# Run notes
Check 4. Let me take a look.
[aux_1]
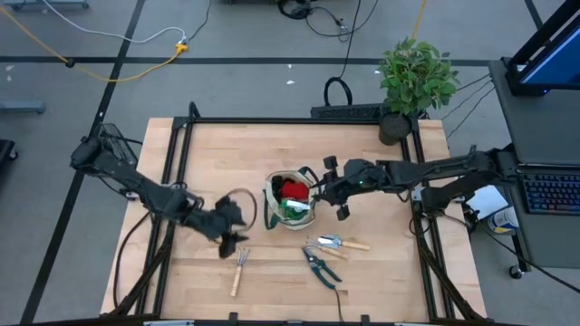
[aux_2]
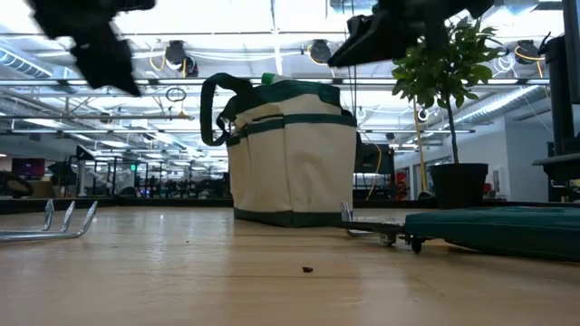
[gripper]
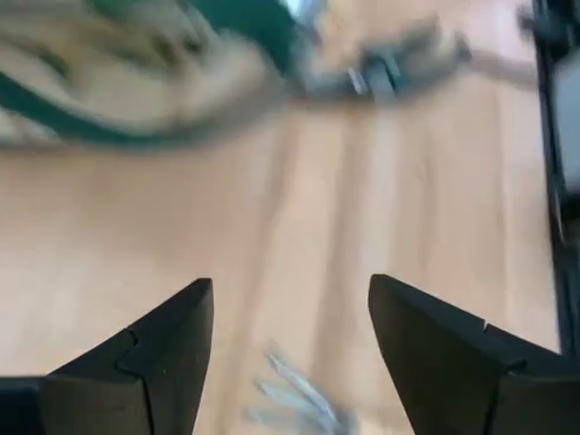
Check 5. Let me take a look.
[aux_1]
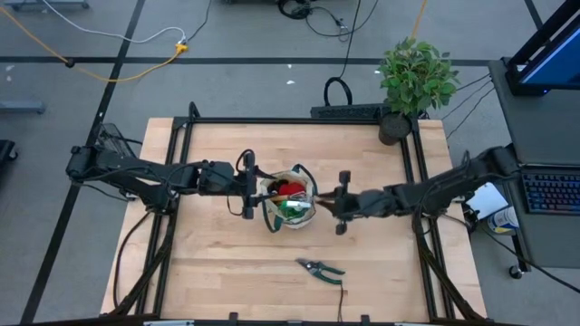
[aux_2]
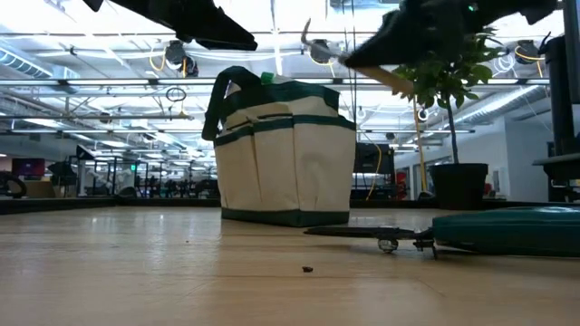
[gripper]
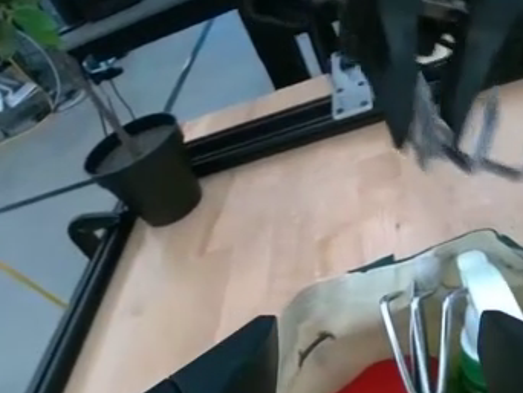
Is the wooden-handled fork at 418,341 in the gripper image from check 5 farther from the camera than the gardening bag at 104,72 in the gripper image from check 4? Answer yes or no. no
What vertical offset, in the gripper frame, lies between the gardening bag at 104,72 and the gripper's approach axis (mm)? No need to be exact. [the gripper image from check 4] 60mm up
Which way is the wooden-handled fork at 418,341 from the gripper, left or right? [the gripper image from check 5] right
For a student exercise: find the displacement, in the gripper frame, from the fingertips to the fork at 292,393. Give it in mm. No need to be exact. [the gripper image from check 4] 14mm to the right, 118mm down and 85mm forward
